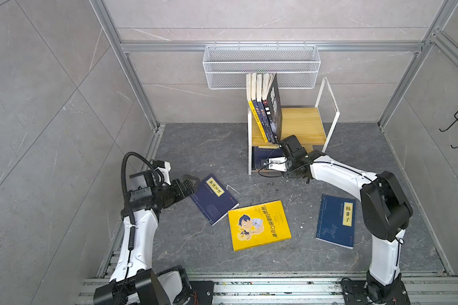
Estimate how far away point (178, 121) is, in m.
1.266
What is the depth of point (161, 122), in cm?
126.6
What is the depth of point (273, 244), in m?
0.851
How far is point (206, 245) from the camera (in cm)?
84.9
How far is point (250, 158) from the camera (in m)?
0.941
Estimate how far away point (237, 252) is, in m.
0.832
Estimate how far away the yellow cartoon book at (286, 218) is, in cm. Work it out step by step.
Edge pixels: (280, 200), (292, 237)
Physical size ≈ 14.4 cm
Apparent size = √((292 − 280)² + (237 − 200)²) = 39 px
Focal length ≈ 240 px
Depth = focal length × physical size ÷ apparent size = 240 × 14.4 ÷ 39 = 88.6 cm
